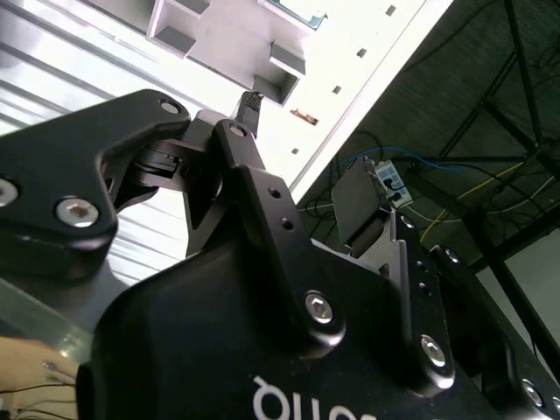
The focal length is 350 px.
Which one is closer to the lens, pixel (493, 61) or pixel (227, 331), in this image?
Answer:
Pixel (227, 331)
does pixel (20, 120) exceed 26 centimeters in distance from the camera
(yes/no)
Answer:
Yes
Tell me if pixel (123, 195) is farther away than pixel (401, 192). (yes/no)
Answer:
No
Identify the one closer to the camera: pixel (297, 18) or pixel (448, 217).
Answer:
Pixel (297, 18)
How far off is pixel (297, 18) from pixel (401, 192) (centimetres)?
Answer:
About 119.8 centimeters
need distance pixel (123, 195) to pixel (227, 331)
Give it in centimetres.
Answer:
About 5.9 centimeters
